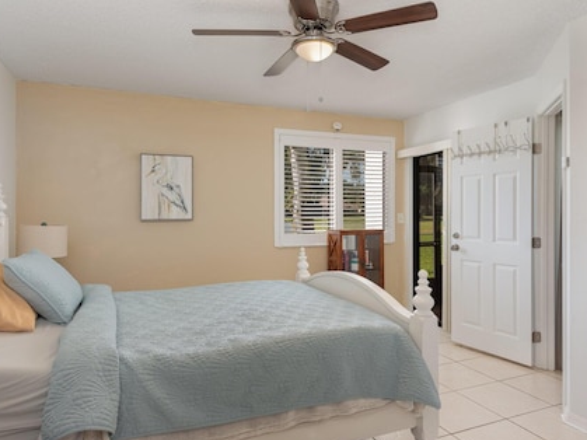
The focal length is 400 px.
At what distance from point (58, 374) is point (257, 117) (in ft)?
10.9

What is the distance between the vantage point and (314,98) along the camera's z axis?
4040 millimetres

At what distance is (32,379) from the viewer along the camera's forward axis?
145 cm

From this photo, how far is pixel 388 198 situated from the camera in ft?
16.1

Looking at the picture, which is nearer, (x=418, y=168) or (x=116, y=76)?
(x=116, y=76)

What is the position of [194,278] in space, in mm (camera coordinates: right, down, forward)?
(-983, 577, 3989)

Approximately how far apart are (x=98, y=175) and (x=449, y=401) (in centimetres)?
343

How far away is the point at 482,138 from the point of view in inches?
146

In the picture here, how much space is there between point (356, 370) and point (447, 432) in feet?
3.40

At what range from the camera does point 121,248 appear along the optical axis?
148 inches

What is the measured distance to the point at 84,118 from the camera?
11.9ft

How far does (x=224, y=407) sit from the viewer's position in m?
1.62

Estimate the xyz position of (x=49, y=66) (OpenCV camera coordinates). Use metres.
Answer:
(-1.89, -1.19, 3.14)

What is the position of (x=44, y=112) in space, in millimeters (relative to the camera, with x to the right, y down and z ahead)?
(-2162, -929, 3506)

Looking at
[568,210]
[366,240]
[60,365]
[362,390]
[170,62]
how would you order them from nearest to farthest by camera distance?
[60,365]
[362,390]
[568,210]
[170,62]
[366,240]

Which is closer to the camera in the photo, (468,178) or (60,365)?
(60,365)

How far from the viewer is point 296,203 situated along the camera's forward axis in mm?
4465

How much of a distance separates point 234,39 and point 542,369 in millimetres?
3570

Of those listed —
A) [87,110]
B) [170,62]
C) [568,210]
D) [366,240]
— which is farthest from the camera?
[366,240]

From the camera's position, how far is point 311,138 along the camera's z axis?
14.9ft

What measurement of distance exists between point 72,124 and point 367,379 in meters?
3.28

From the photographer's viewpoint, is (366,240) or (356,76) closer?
(356,76)

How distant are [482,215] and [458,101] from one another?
1.28 m
